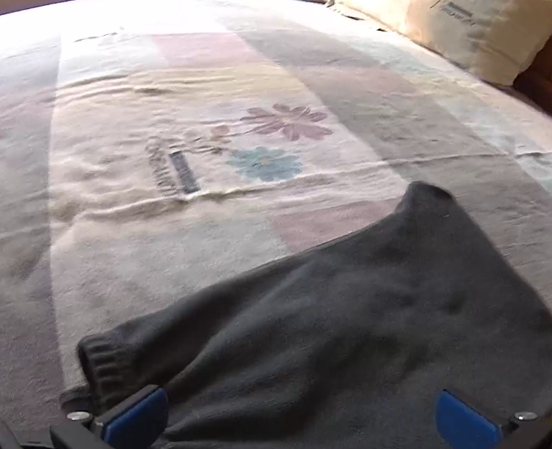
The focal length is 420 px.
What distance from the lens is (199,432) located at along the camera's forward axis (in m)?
0.165

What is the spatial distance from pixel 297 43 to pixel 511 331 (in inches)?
27.54

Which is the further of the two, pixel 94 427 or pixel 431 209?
pixel 431 209

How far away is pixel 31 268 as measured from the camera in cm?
25.2

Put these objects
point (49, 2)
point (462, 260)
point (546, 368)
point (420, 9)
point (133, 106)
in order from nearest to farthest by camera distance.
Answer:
point (546, 368) → point (462, 260) → point (133, 106) → point (420, 9) → point (49, 2)

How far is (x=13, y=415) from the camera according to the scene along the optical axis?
0.173m

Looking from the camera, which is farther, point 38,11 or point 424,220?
point 38,11

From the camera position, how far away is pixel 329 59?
0.721 m

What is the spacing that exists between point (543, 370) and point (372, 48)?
0.826 m

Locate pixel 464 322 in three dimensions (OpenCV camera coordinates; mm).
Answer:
(127, 63, 255)

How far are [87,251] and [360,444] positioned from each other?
216mm

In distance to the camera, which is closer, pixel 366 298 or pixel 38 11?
pixel 366 298

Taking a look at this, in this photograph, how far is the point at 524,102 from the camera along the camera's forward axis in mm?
860

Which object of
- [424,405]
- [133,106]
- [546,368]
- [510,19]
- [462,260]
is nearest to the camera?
[424,405]

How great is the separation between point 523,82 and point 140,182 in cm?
103.3

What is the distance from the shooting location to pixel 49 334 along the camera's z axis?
0.708 ft

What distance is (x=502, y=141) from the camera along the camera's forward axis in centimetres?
59.4

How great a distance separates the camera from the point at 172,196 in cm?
33.7

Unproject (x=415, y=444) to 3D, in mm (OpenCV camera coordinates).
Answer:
(70, 109, 180)

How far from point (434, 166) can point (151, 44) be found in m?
0.522

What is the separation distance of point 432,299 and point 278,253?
0.377ft

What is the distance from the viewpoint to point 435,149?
19.61 inches

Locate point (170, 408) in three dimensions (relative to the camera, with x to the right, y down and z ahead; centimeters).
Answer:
(-4.9, 8.2, 17.3)
